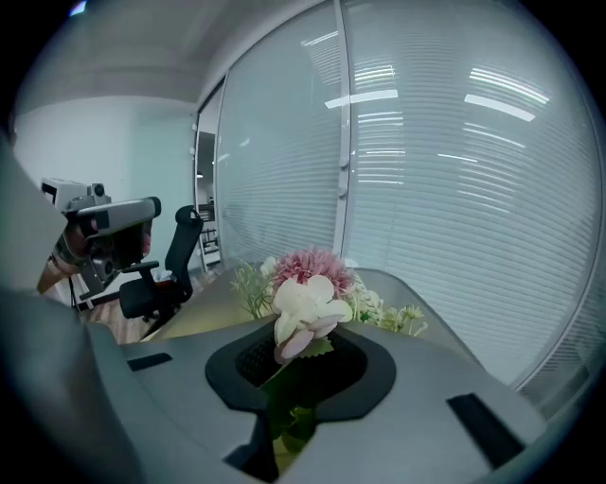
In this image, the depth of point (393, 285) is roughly 186 mm.
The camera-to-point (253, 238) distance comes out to 854 mm.
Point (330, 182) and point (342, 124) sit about 211 mm from each other.
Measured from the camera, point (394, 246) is 410 mm away.
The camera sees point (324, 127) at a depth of 451 mm.
